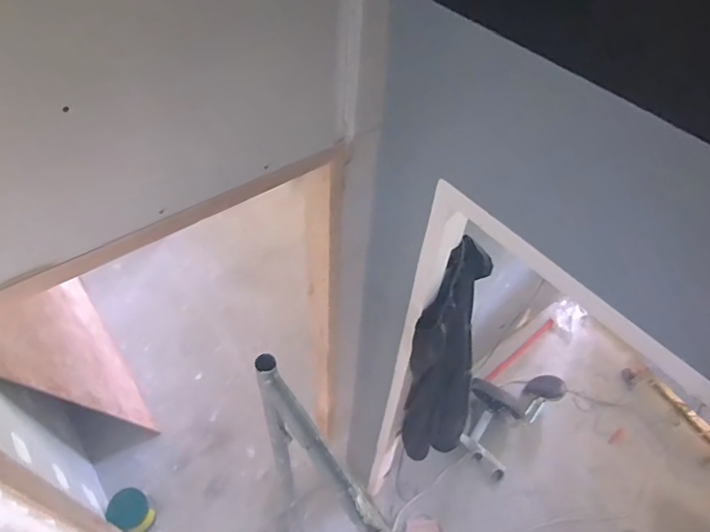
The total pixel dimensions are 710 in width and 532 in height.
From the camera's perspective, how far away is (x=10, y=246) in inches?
27.15

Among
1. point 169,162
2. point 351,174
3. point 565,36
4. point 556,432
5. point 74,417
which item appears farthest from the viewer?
point 556,432

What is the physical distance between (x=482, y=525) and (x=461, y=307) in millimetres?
1594

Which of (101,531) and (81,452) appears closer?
(101,531)

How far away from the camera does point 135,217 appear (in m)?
0.803

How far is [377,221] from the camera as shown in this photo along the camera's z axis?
3.687ft

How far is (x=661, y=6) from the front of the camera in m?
0.507

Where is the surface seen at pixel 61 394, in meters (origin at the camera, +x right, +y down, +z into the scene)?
(-1.173, 0.514, 1.936)

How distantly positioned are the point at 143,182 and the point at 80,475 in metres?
1.802

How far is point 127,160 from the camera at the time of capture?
77.5 centimetres

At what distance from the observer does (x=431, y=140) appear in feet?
2.963

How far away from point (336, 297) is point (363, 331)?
0.964 ft

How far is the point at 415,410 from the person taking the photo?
161.2cm

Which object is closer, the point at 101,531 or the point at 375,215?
the point at 375,215

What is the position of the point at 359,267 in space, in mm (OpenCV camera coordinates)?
(12, 3, 1251)

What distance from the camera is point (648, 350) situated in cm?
68.9

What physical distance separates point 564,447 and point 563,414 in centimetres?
16.2

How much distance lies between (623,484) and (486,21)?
234.6 centimetres

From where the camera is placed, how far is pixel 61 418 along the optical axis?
2128mm

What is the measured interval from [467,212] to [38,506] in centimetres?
113.2

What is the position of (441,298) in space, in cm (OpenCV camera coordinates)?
(20.2, 7.7, 113.6)

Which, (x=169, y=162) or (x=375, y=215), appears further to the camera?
(x=375, y=215)

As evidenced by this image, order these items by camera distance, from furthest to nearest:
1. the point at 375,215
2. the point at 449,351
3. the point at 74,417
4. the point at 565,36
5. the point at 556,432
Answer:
the point at 556,432 > the point at 74,417 > the point at 449,351 > the point at 375,215 > the point at 565,36
